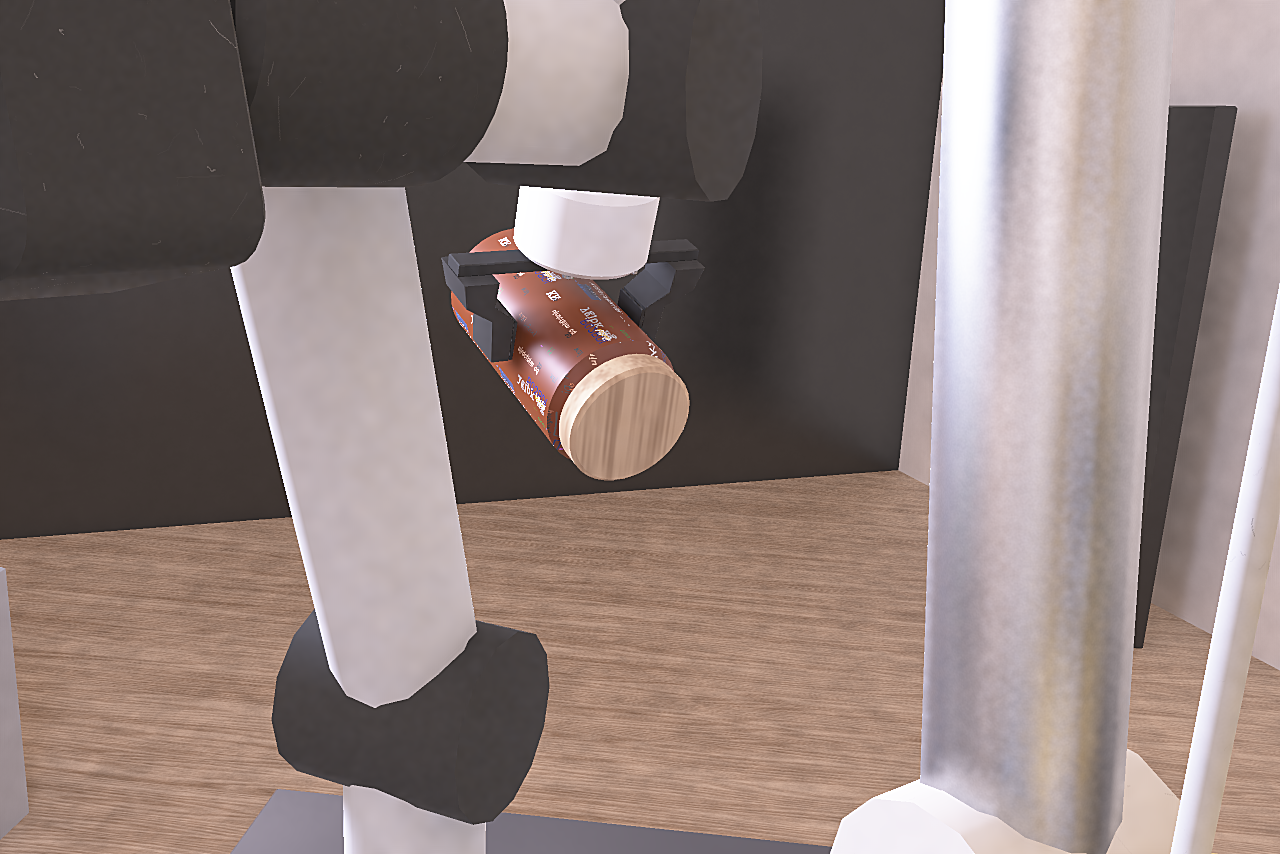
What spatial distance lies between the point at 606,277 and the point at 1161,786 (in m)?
0.302

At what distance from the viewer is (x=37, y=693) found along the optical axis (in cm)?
245.5

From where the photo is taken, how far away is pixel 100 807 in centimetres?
208.4

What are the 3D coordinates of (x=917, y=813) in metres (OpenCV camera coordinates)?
(0.084, 0.117, 0.362)

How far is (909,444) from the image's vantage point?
423.3cm

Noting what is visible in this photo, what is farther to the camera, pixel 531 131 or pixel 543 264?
pixel 543 264

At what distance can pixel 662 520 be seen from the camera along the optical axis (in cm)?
366.2

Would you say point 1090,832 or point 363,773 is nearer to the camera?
point 363,773

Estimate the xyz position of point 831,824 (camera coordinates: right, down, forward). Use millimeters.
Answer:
(345, 716, 2144)

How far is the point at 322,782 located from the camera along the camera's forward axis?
7.195 ft

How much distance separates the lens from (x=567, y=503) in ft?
12.373

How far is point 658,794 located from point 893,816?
6.310 ft

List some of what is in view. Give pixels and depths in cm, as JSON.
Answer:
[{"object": "jar", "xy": [585, 371], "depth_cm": 53.1}]

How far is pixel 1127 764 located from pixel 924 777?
7.0 centimetres

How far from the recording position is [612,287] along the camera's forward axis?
3.712 meters

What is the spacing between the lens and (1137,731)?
99.62 inches

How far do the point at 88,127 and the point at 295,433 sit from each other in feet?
0.467

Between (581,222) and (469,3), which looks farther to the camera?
(581,222)
